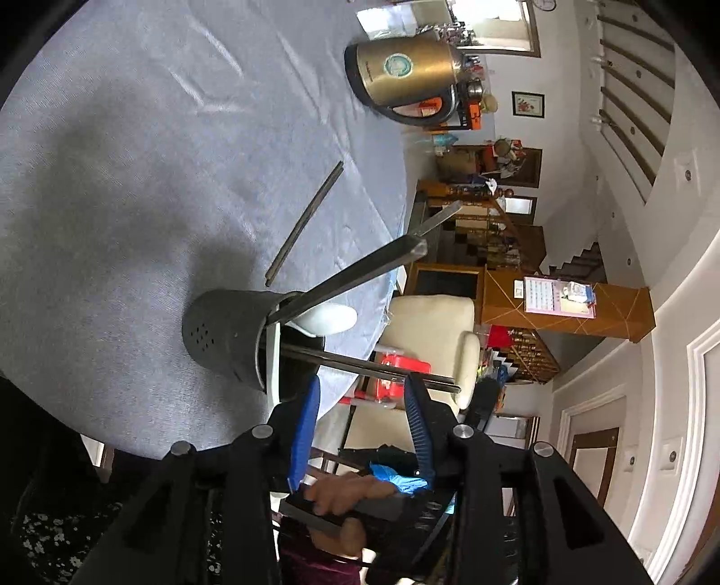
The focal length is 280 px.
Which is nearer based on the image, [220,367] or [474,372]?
[220,367]

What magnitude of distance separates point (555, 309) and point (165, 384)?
2490 mm

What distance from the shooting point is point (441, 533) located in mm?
144

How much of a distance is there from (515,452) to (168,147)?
11.06 inches

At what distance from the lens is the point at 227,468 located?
6.5 cm

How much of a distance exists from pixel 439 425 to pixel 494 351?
3.992 m

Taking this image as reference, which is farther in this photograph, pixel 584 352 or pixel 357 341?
pixel 584 352

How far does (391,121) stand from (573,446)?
504.0cm

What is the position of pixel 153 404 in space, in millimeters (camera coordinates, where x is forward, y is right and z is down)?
(169, -168, 78)

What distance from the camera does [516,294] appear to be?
2.089m

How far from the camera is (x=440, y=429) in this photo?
84 mm

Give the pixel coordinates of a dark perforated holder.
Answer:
[225,333]

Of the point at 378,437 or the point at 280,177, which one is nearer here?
the point at 280,177

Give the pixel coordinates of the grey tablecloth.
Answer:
(135, 157)

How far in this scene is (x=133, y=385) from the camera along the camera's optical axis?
153mm

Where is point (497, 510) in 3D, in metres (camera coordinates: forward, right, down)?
(0.047, 0.033, 0.048)

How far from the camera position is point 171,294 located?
0.609 ft

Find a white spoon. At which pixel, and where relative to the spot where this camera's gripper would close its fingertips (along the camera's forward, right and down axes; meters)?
(329, 317), offset (0.073, -0.022, -0.029)

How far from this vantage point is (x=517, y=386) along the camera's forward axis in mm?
4364

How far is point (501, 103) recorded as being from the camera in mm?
3035
